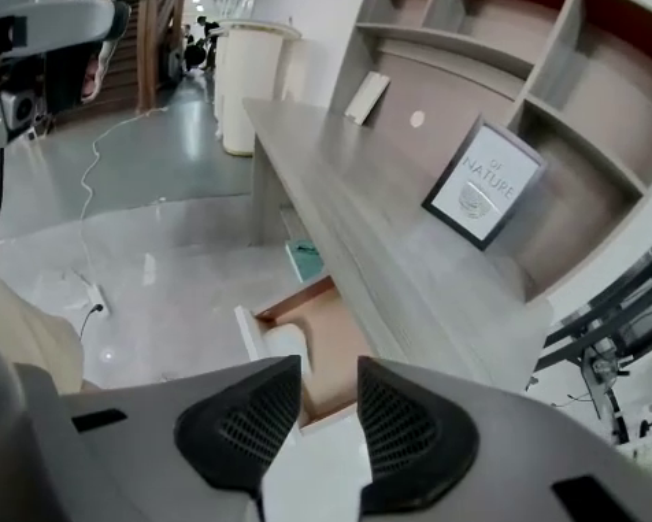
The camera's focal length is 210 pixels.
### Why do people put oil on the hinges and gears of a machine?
Oil reduces friction, so the parts move smoothly and wear out more slowly.

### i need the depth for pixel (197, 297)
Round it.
Estimated at 85 cm.

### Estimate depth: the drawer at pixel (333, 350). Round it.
Looks like 32 cm.

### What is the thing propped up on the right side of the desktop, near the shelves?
A dark-framed print

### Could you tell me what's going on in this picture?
A wrist or hand-held camera looks past two black gripper fingers at a pale wooden desk with shelves and an open drawer, in a room with a shiny grey floor.

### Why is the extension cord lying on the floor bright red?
The cord on the floor is actually white, not red.

